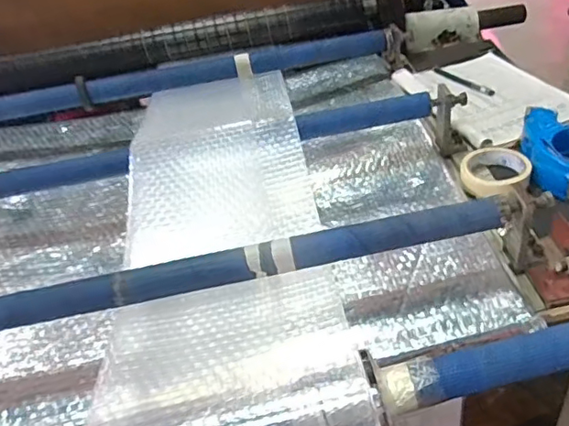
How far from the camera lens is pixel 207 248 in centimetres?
63.3

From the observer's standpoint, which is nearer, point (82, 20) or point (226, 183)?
point (226, 183)

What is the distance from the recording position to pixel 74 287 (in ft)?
1.918

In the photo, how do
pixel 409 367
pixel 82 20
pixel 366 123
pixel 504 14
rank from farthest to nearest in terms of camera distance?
pixel 82 20, pixel 504 14, pixel 366 123, pixel 409 367

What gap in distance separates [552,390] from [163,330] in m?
0.474

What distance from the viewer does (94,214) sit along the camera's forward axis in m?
0.874

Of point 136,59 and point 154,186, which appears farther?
point 136,59

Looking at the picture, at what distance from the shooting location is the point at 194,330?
1.774 ft

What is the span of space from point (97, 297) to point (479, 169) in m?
0.542

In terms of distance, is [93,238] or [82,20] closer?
[93,238]

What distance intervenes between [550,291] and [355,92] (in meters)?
0.556

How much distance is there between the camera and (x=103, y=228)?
2.759 feet

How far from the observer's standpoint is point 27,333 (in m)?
0.688

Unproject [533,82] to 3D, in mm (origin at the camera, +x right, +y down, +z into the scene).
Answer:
(430, -223, 926)

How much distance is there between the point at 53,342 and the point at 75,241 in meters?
0.190

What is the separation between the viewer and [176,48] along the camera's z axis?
110.6 cm

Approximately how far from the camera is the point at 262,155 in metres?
0.732

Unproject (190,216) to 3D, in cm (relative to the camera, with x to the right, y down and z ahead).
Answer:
(-11.1, 0.6, 68.3)

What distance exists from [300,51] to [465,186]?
431 millimetres

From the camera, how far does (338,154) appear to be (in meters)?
0.868

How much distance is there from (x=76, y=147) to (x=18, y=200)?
17.3 cm

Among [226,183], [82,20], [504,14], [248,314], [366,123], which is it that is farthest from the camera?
[82,20]

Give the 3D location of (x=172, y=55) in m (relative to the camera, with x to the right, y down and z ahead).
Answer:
(-0.207, -0.297, 1.108)
